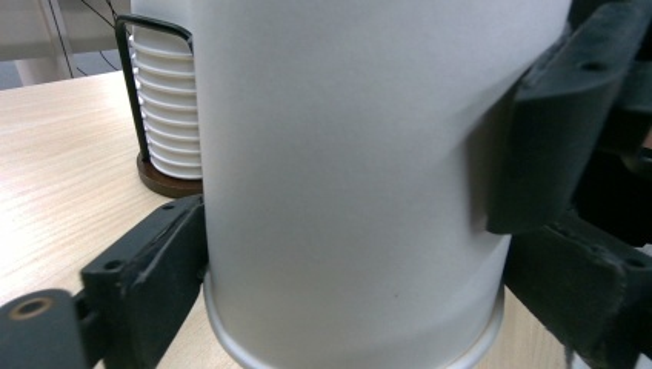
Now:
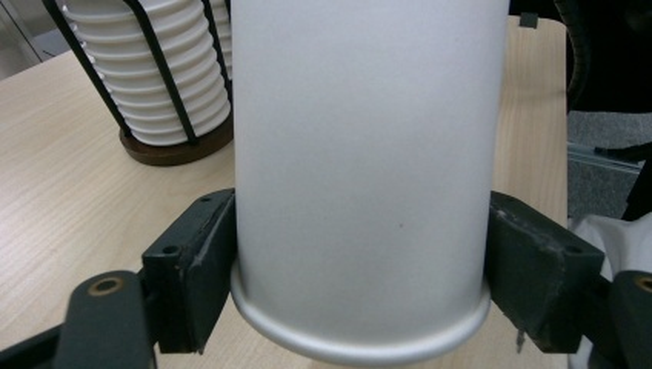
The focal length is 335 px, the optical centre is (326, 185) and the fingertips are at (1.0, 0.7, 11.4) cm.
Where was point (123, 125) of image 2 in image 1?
[145, 150]
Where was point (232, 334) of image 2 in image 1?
out of view
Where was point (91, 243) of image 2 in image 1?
[77, 260]
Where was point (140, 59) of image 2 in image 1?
[186, 95]
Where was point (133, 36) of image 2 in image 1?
[185, 74]
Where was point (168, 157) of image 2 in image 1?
[180, 190]
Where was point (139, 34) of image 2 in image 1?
[192, 74]
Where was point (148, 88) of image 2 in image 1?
[183, 122]
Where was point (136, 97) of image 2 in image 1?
[167, 127]
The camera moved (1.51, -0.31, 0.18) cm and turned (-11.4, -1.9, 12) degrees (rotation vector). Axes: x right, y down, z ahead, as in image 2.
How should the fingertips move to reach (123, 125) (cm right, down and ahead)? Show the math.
Same point in image 1: (145, 150)
Lens distortion: small
Corrected for the turn = (145, 150) rotated by (11.4, 1.9, -12) degrees = (144, 121)
Parallax in x = 144 - 123 = 21 px
Pixels from centre = 144 - 326 = -182 px
Depth = (focal length * move right - pixels from centre * move ahead) / parallax = (335 * 1.51 - (-182) * 0.18) / 21 = (505.85 - (-32.76)) / 21 = 538.61 / 21 = 25.6 cm
Right of the camera = (x - centre x) * depth / focal length = (123 - 326) * 25.6 / 335 = -15.5 cm
Down from the camera = (y - centre y) * depth / focal length = (125 - 185) * 25.6 / 335 = -4.6 cm
Offset = (right, down, depth) - fingertips = (-15.5, -4.6, 25.6) - (1.0, 0.7, 11.4) = (-16.5, -5.3, 14.2) cm
Between the fingers? no
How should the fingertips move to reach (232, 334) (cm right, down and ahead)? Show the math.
Same point in image 1: out of view, so can't triangulate
Depth ≈ 17.0 cm
Right of the camera = (x - centre x) * depth / focal length = (232 - 326) * 17.0 / 335 = -4.8 cm
Down from the camera = (y - centre y) * depth / focal length = (334 - 185) * 17.0 / 335 = 7.6 cm
Offset = (right, down, depth) - fingertips = (-4.8, 7.6, 17.0) - (1.0, 0.7, 11.4) = (-5.8, 6.9, 5.6) cm
Between the fingers? no
